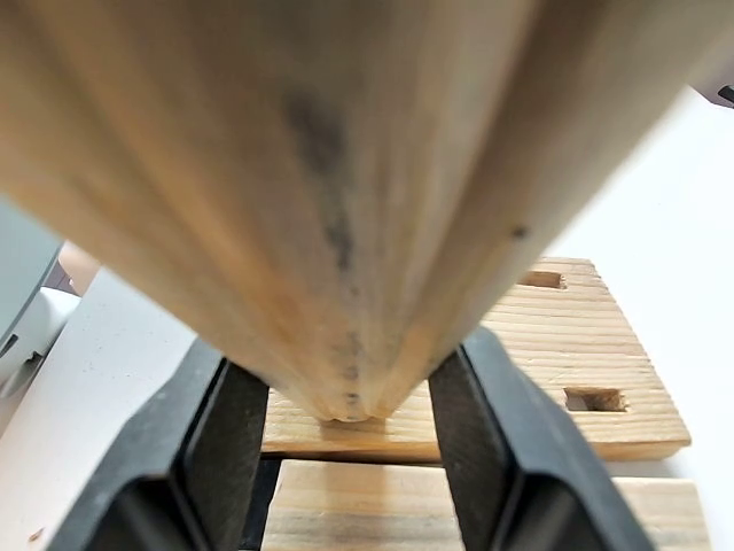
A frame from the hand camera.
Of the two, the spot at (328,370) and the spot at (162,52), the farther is the spot at (328,370).
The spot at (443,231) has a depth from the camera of 45 mm.
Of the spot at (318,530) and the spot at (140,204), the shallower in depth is the spot at (140,204).
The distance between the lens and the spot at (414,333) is 62 mm.
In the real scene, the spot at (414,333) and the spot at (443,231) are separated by 23 mm, point to point.
